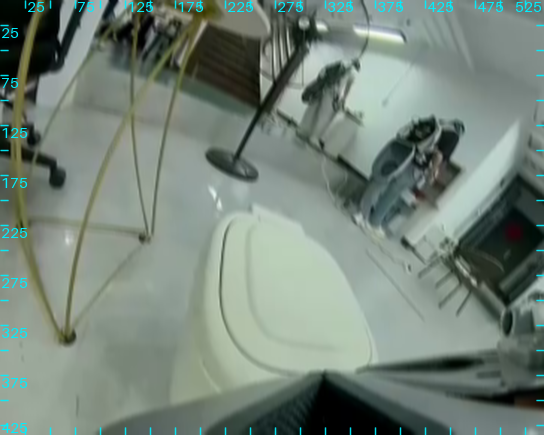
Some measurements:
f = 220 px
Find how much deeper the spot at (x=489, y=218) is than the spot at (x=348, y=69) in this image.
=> 0.86 m
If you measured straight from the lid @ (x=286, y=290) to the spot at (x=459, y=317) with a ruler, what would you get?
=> 2.61 m
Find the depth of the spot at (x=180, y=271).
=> 0.71 m
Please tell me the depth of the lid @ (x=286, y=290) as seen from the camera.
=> 0.24 m
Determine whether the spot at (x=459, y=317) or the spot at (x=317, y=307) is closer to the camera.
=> the spot at (x=317, y=307)
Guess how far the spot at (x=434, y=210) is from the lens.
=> 2.45 m
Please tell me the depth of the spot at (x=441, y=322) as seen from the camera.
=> 1.39 m
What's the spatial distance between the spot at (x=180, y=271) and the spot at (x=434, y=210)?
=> 2.94 m
